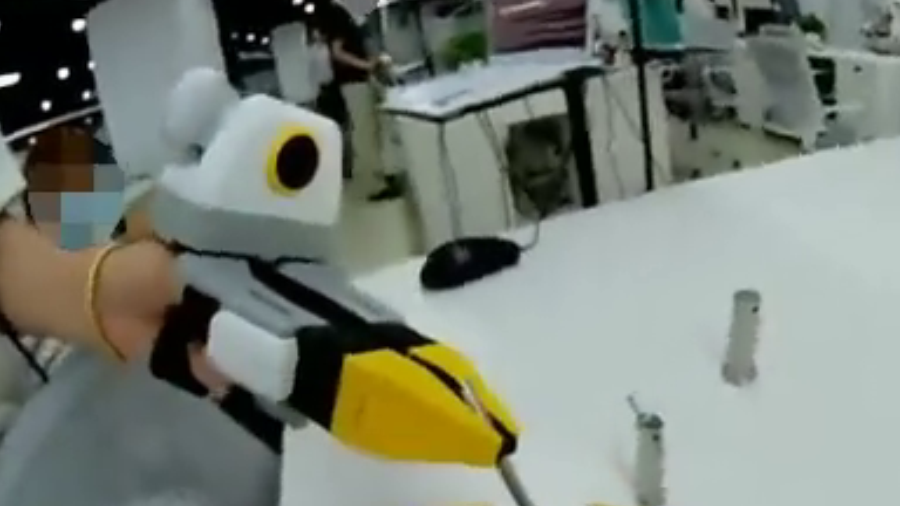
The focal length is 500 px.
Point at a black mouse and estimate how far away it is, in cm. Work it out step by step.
Position in the image: (458, 263)
Opposite edges: (420, 275), (514, 244)
Size in pixels = sqrt((514 - 420)^2 + (275 - 244)^2) = 99 px
Physical size: about 10.5 cm
Distance = focal length * physical size / size in pixels = 500 * 10.5 / 99 = 53.0 cm
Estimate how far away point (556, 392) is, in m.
0.34
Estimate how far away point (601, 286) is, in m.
0.46
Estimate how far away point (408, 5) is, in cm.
454.3
